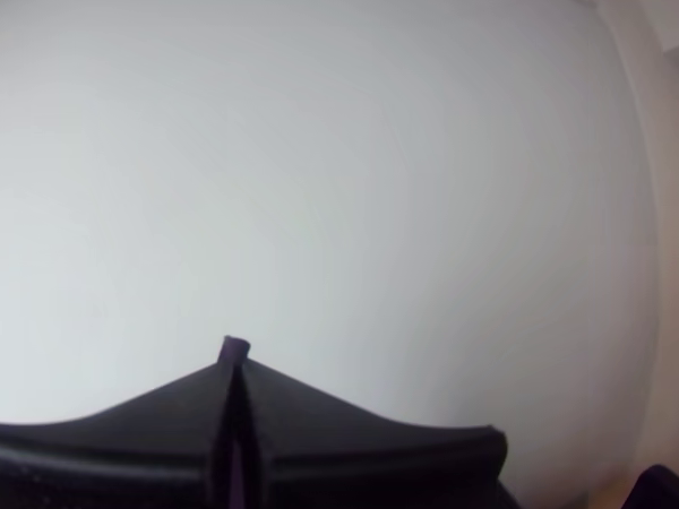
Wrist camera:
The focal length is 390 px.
**Question:** Point [50, 272] and point [466, 417]: how much farther off is the second one (cm)?
**Answer:** Approx. 16.4 cm.

**Question:** Find the depth of point [140, 331]. In cm, please.
**Answer:** Approx. 43.6 cm.

**Question:** Say how far point [140, 331] is from point [50, 272]. In cm, please.
**Answer:** Approx. 15.2 cm.

**Question:** Under 100 cm from the camera, point [316, 170]? True or false?
**Answer:** True.

